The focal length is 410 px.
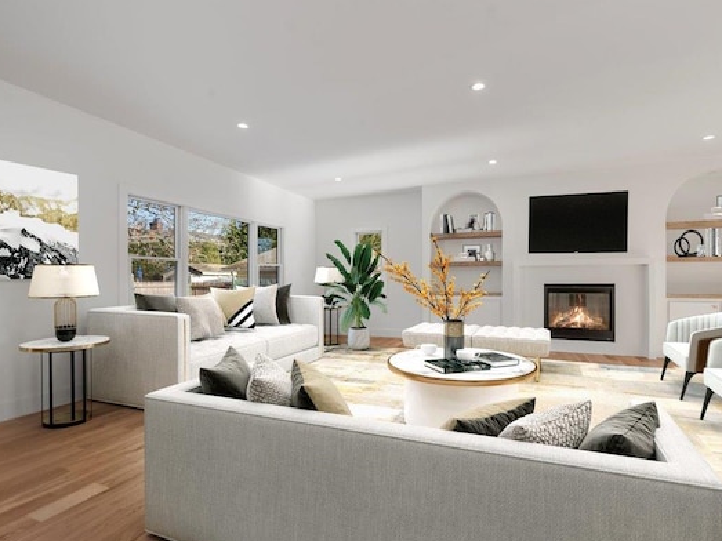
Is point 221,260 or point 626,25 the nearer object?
point 626,25

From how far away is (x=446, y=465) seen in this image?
1107 mm

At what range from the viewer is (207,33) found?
2401 millimetres

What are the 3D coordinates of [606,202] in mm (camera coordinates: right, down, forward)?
(3203, -887, 5177)

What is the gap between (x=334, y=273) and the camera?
6.00 m

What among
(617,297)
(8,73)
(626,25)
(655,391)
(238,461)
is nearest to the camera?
(238,461)

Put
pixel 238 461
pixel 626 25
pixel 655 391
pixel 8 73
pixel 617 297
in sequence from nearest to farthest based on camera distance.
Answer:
pixel 238 461
pixel 626 25
pixel 8 73
pixel 655 391
pixel 617 297

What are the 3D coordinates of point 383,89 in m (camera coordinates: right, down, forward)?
(0.17, -1.34, 3.04)

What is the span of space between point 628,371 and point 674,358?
32.8 inches

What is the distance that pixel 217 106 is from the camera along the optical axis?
3.43m

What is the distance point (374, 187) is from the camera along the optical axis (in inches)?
247

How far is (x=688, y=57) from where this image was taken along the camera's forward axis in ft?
8.27

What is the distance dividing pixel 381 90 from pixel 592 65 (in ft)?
4.71

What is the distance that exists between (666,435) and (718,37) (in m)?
2.49

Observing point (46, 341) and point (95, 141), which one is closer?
point (46, 341)

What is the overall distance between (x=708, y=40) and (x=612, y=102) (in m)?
0.89

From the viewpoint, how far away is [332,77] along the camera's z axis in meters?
2.89

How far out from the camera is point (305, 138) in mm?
4157

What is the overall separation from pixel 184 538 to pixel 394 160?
4.20m

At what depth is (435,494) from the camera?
1119mm

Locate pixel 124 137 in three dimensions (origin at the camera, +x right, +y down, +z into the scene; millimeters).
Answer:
(-2215, -1253, 3985)

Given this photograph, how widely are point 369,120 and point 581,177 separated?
332 cm

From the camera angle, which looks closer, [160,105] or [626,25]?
[626,25]
